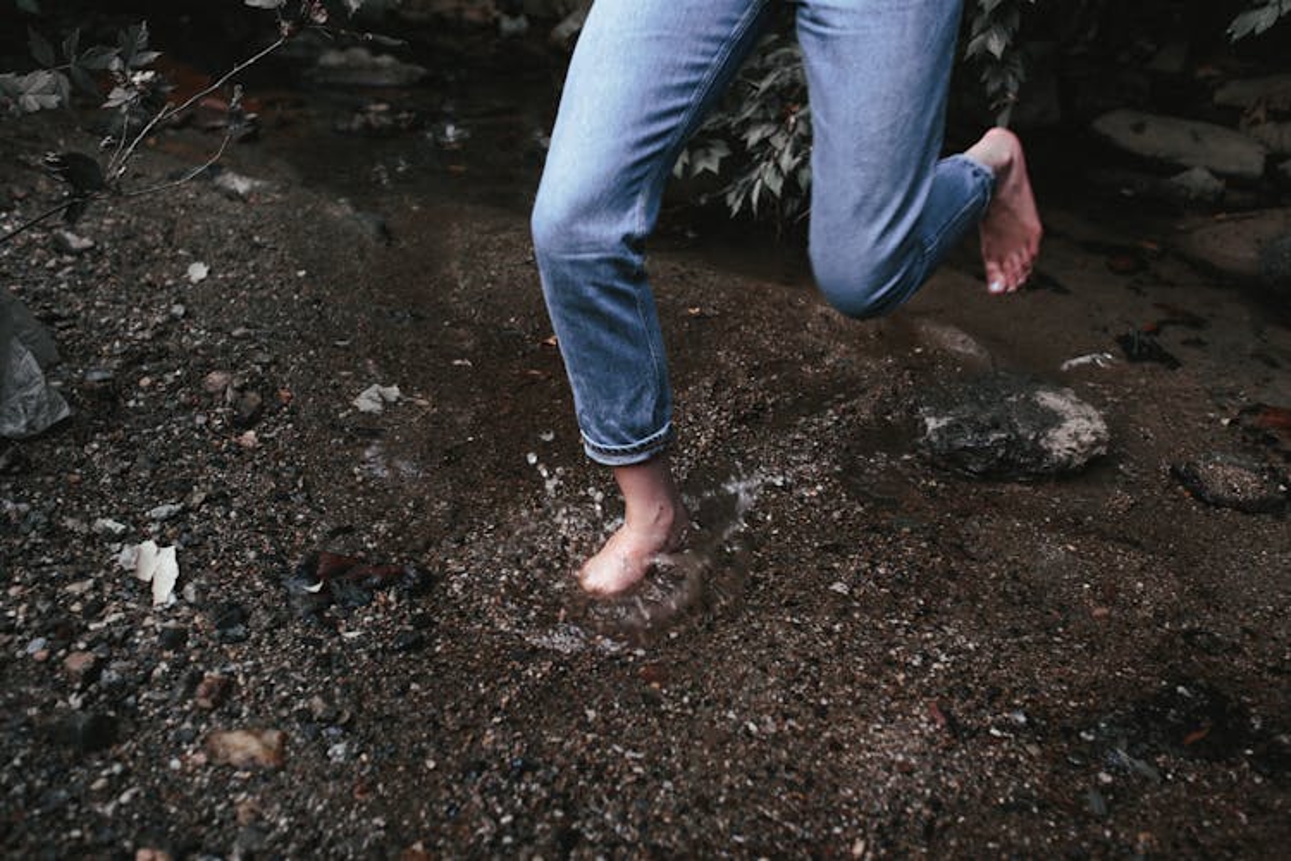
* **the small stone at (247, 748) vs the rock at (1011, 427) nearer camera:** small stone
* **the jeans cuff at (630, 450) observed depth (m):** 1.83
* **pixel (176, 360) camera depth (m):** 2.37
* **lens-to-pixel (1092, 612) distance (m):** 1.98
